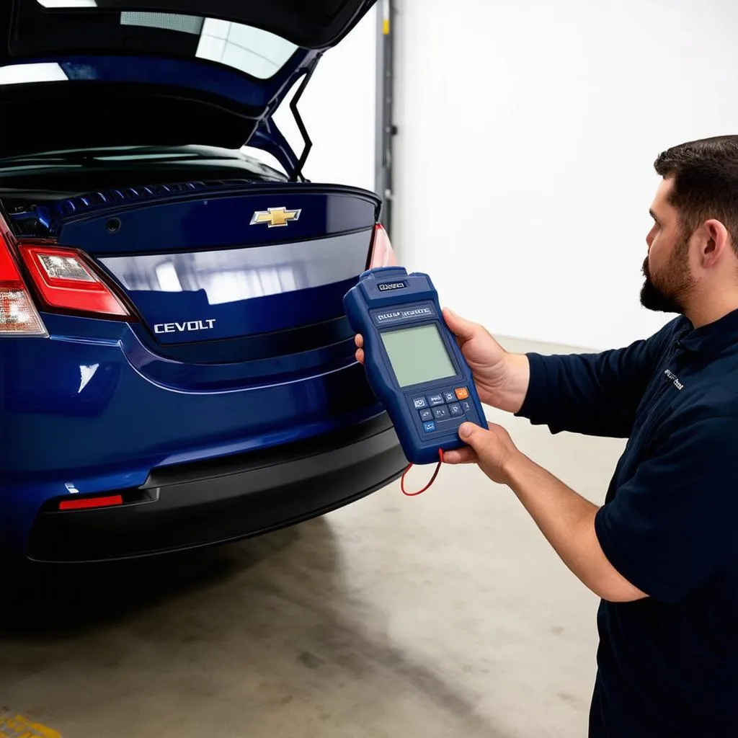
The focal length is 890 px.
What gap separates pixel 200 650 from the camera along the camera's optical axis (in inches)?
81.9

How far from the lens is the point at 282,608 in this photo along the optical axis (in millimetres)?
2275

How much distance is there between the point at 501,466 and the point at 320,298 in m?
0.77

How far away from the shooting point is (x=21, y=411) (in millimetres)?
1649

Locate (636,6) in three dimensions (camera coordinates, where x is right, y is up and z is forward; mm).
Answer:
(1324, 1800, 4395)

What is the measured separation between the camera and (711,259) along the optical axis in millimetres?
1222

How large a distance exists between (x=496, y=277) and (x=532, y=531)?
2.83 m

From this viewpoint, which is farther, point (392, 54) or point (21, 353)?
point (392, 54)

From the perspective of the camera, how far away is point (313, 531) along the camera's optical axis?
274 cm

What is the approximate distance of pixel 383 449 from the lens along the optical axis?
1989 mm

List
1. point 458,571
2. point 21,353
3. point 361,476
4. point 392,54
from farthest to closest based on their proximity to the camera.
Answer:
point 392,54, point 458,571, point 361,476, point 21,353

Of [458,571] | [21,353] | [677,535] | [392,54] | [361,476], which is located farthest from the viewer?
[392,54]

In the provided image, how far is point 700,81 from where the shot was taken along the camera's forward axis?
422cm

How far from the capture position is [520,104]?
5000 millimetres

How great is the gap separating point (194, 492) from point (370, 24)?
494cm

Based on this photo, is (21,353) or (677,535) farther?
(21,353)

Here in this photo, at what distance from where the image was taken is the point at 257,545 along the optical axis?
2.64m

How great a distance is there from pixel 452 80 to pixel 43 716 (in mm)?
4544

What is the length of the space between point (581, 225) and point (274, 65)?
2699mm

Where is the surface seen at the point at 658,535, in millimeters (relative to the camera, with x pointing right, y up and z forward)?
(368, -211, 1127)

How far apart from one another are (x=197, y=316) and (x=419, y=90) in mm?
4342

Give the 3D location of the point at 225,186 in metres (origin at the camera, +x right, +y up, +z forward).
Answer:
(-0.30, 0.39, 1.89)
